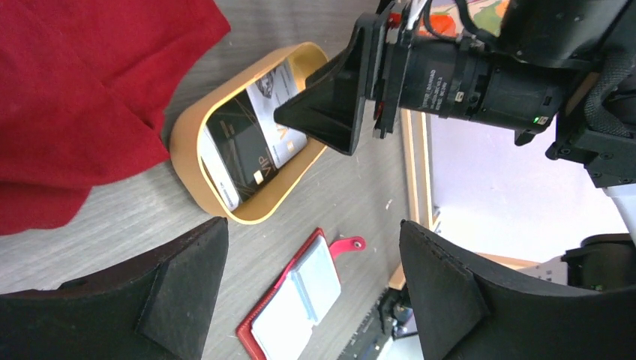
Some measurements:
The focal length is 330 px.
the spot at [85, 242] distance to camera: 20.1 cm
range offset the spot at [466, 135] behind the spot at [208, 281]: 64.5 cm
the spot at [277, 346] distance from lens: 34.9 cm
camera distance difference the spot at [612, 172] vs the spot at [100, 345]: 14.5 cm
